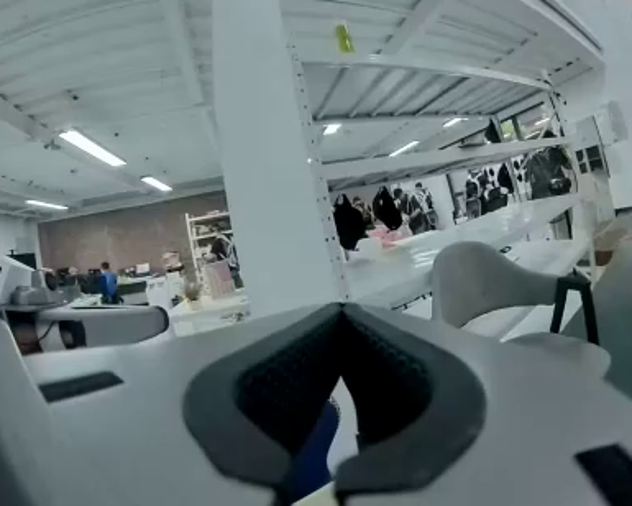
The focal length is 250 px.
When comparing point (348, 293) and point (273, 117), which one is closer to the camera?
point (273, 117)

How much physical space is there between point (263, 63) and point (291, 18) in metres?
1.551

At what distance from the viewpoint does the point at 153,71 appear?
1669 mm

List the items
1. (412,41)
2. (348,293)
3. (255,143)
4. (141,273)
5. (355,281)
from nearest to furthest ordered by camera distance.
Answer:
(255,143) → (348,293) → (355,281) → (412,41) → (141,273)

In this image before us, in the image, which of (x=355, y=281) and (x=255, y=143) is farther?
(x=355, y=281)

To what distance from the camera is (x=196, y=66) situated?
5.464 ft

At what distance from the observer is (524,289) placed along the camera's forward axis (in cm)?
70.6

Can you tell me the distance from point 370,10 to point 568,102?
172.44 inches

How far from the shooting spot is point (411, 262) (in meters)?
1.023

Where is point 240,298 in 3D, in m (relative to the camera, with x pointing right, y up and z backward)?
(-0.630, -0.389, -2.128)

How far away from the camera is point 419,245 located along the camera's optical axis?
1285mm

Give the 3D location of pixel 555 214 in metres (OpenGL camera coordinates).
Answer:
(1.389, 0.136, -1.064)

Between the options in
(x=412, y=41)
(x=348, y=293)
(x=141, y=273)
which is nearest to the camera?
(x=348, y=293)

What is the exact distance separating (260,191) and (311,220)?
14.5 centimetres

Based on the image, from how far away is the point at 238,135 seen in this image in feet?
1.836

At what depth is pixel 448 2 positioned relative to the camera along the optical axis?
1083mm

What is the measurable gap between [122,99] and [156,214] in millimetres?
3661

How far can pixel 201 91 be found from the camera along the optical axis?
1.988 meters

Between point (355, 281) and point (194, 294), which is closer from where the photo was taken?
point (355, 281)

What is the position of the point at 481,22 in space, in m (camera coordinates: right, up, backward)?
(1.724, 2.309, -1.490)

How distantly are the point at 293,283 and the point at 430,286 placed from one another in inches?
19.50

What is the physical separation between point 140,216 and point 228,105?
591.4cm

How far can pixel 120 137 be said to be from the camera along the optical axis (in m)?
2.681
